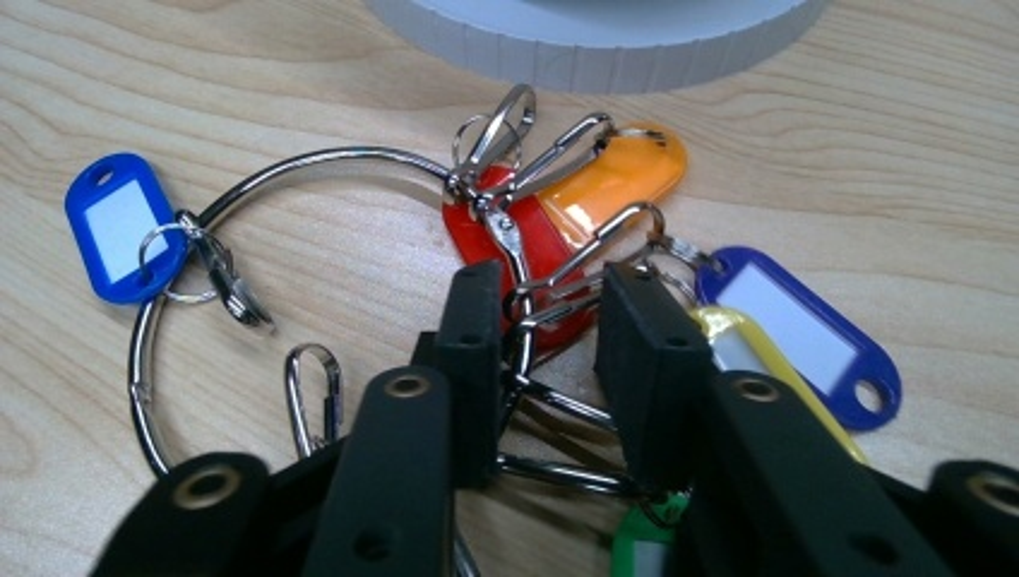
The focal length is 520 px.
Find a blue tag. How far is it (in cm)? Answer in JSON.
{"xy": [116, 229], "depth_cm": 11.7}
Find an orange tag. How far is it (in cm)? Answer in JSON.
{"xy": [614, 181], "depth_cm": 12.2}
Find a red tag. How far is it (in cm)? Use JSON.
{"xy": [541, 248], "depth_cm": 11.5}
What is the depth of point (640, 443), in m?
0.07
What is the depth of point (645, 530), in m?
0.08
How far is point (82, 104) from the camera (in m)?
0.14
